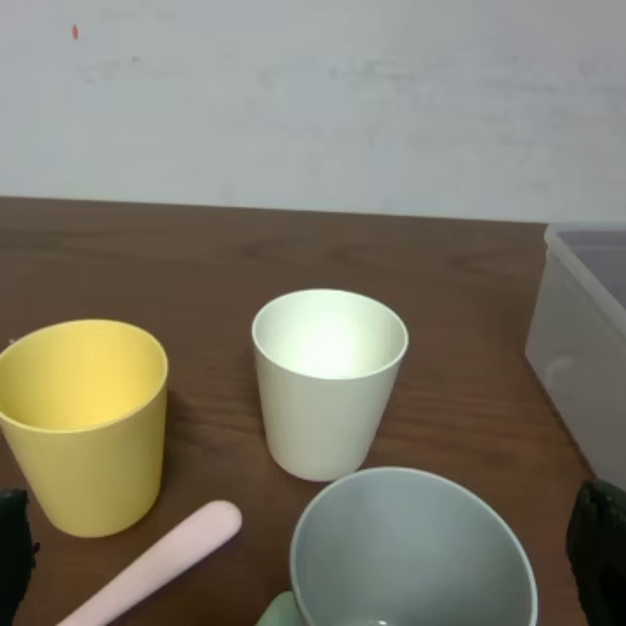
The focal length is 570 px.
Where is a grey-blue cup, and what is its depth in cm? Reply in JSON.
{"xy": [407, 555], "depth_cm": 21.9}
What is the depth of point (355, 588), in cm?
22.9
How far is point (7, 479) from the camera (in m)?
0.297
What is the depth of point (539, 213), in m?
0.596
